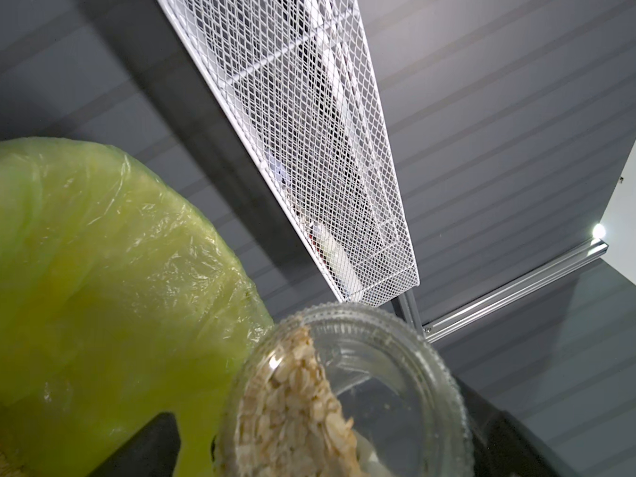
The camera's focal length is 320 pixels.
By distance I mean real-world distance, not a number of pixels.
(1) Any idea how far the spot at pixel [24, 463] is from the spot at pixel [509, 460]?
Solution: 36.6 cm.
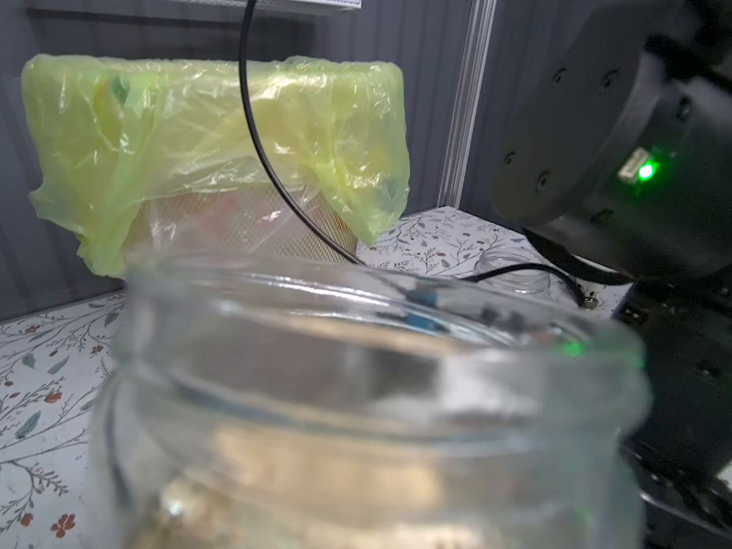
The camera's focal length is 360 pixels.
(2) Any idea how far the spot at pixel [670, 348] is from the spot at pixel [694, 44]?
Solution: 8.6 cm.
